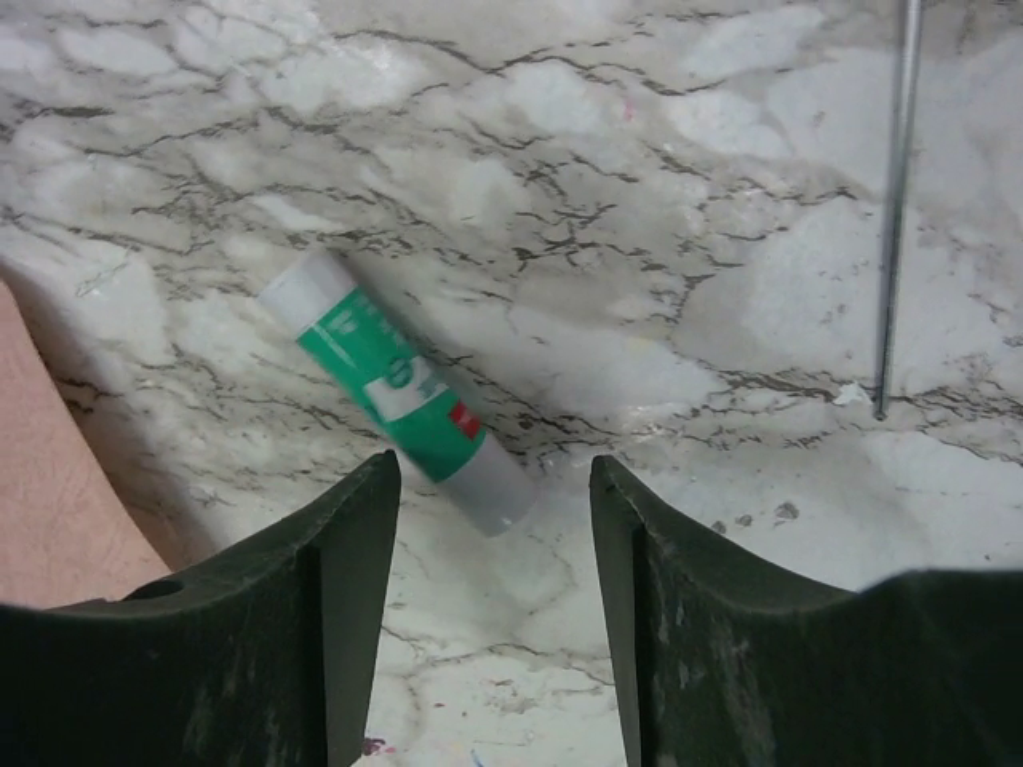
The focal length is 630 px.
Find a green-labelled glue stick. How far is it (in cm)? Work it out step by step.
Location: (317, 299)
Endpoints: (288, 269), (518, 518)
Span in the image = √((518 - 288)² + (518 - 269)²) = 339 px
Real span ≈ 8.4 cm
Depth = focal length · real span / span in the image = 630 · 8.4 / 339 = 15.6 cm
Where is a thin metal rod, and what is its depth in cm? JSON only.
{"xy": [900, 158], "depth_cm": 14.4}
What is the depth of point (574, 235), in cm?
15.0
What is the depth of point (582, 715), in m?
0.205
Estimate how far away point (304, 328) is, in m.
0.144
